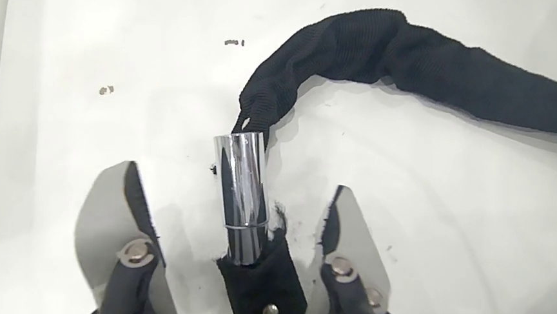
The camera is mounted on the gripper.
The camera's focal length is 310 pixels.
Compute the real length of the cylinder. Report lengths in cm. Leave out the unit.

4.8

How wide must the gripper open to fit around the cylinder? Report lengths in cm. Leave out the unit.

1.6

